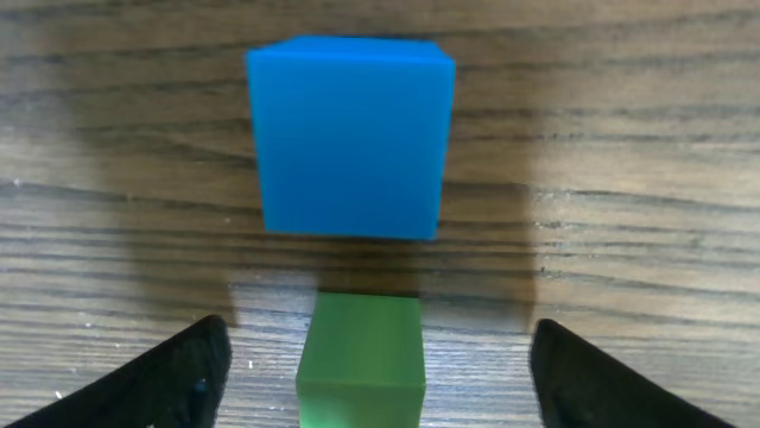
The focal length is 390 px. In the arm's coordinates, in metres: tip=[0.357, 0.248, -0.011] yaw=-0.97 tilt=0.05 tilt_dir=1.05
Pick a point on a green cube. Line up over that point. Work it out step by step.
Green cube: pixel (360, 345)
Going straight down, the gripper lands at: (379, 337)
Offset right in the picture ~ -0.004 m
Offset up in the picture ~ 0.009 m (measured parallel to the ground, though from here the point appears below the landing spot)
Picture right, in the arm's axes = (cos(yaw), sin(yaw)) = (cos(-0.97), sin(-0.97)) = (0.565, -0.825)
Picture up, in the arm's axes = (-sin(yaw), cos(yaw)) = (0.825, 0.565)
Move = offset right * picture right + offset up * picture up = -0.004 * (0.565, -0.825) + 0.009 * (0.825, 0.565) = (0.005, 0.008) m
Goal = tip + move = (0.357, 0.248) + (0.005, 0.008) = (0.362, 0.256) m
Distance to move = sqrt(0.005**2 + 0.008**2) = 0.009 m
Already lined up (within 0.02 m)? 0.009 < 0.02, so yes
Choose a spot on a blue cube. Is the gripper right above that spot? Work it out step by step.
Blue cube: pixel (350, 137)
Going straight down, the gripper lands at: (379, 337)
Offset right in the picture ~ -0.004 m
Offset up in the picture ~ 0.057 m
Picture right, in the arm's axes = (cos(yaw), sin(yaw)) = (cos(-0.97), sin(-0.97)) = (0.565, -0.825)
Picture up, in the arm's axes = (-sin(yaw), cos(yaw)) = (0.825, 0.565)
Move = offset right * picture right + offset up * picture up = -0.004 * (0.565, -0.825) + 0.057 * (0.825, 0.565) = (0.045, 0.036) m
Goal = tip + move = (0.357, 0.248) + (0.045, 0.036) = (0.402, 0.284) m
Distance to move = sqrt(0.045**2 + 0.036**2) = 0.058 m
Lined up (within 0.02 m)? 0.058 >= 0.02, so no
